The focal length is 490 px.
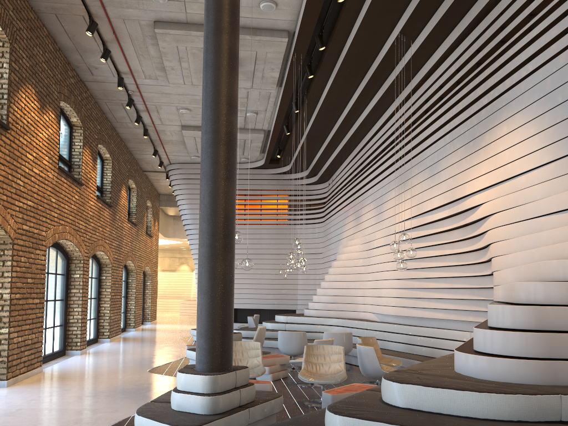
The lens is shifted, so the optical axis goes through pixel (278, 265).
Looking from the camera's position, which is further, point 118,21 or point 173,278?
point 173,278

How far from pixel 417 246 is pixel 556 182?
391 centimetres

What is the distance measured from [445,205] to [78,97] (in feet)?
26.4

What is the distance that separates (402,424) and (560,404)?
98 centimetres

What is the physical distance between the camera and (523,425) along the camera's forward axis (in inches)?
115

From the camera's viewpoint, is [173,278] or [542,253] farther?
[173,278]

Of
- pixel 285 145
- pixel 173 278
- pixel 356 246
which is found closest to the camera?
pixel 356 246

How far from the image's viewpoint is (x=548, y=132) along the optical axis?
5.04 metres

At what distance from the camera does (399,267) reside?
24.4 feet

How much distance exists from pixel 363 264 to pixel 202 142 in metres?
7.22

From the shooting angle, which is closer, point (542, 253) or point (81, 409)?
point (542, 253)

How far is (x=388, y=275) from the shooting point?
1000cm

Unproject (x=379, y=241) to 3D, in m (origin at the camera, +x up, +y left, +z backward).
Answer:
(0.53, -2.17, -10.49)

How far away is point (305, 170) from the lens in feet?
56.0

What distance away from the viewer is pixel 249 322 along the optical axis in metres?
14.8

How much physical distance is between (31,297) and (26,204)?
1.57m

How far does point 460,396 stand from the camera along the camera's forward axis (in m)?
3.08

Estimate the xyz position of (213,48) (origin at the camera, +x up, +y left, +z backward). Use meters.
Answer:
(2.21, 0.66, -4.98)

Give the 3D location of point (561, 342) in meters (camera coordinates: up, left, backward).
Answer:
(-0.52, -1.93, -3.32)

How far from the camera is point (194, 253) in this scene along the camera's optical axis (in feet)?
59.3

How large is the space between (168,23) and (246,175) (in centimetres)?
931

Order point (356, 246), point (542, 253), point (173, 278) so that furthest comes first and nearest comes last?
point (173, 278) → point (356, 246) → point (542, 253)

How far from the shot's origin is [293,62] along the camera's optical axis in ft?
31.0
